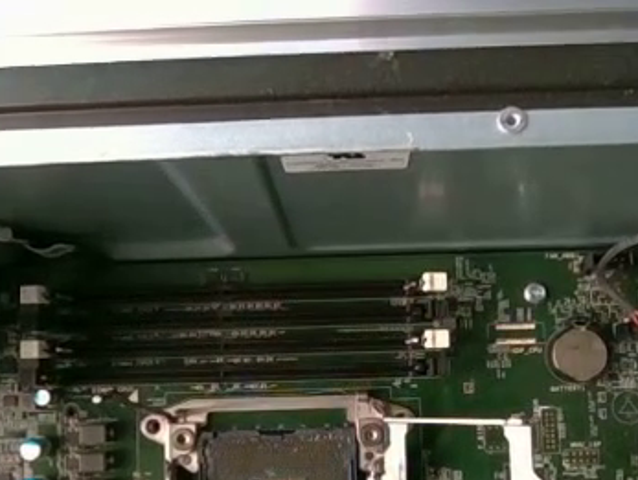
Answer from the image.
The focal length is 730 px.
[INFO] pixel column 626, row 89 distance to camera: 13 cm.
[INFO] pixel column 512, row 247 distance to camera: 28 cm.
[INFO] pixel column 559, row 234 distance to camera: 26 cm.
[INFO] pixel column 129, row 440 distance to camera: 27 cm.
